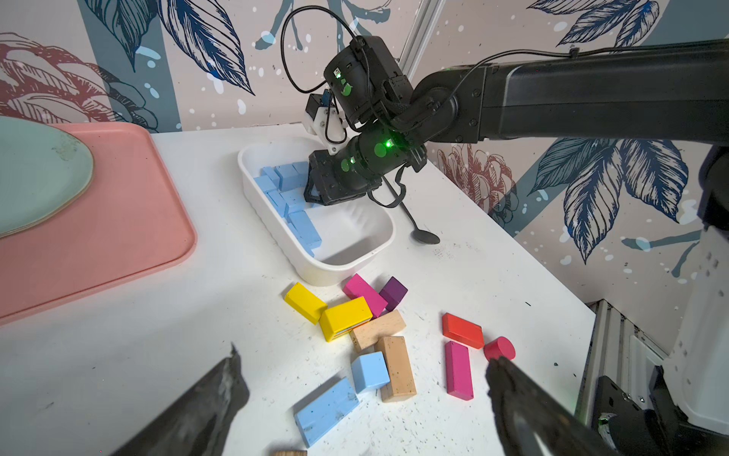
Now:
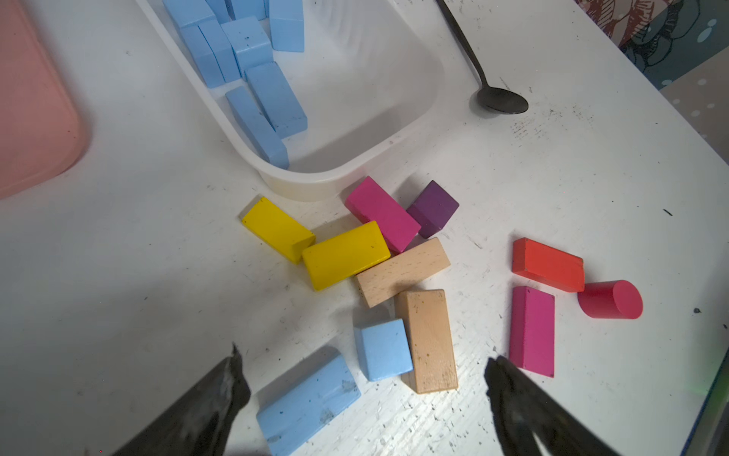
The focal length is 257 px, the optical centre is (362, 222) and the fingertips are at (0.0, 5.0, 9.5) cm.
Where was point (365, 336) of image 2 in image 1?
[361, 360]
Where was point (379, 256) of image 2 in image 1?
[366, 316]
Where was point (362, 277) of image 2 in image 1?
[356, 330]
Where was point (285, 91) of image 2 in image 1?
[310, 225]
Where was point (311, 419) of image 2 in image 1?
[330, 417]
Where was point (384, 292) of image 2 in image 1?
[369, 340]
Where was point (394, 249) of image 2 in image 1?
[374, 315]
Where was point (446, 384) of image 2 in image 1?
[410, 391]
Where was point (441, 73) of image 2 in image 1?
[393, 221]
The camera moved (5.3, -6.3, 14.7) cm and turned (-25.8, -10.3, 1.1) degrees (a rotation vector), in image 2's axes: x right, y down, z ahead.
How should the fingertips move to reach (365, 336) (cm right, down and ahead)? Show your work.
Same point in image 1: (361, 360)
Lens distortion: small
Without the rotation = (361, 360) rotated by (25.8, 10.3, -1.1) degrees = (407, 233)
Shift in y = 233 - 336 = -103 px
Pixels from centre = 233 - 222 = 11 px
Depth = (focal length * move down - pixels from centre * move ahead) / shift = (257 * (-6.3) - 11 * 14.7) / (-103) = (-1619.1 - 161.7) / (-103) = -1780.8 / (-103) = 17.3 cm
Right of the camera ~ 0.2 cm
Down from the camera ~ 7.2 cm
Offset = (right, down, depth) - fingertips = (0.2, 7.2, 17.3) - (0.0, 5.0, 9.5) = (0.2, 2.2, 7.8) cm
Between the fingers? no
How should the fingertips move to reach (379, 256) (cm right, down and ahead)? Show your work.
Same point in image 1: (366, 316)
Lens distortion: small, but non-square pixels can throw off triangulation
Depth ~ 18.2 cm
Right of the camera ~ 1.2 cm
Down from the camera ~ 2.2 cm
Offset = (right, down, depth) - fingertips = (1.2, 2.2, 18.2) - (0.0, 5.0, 9.5) = (1.2, -2.8, 8.7) cm
Between the fingers? no
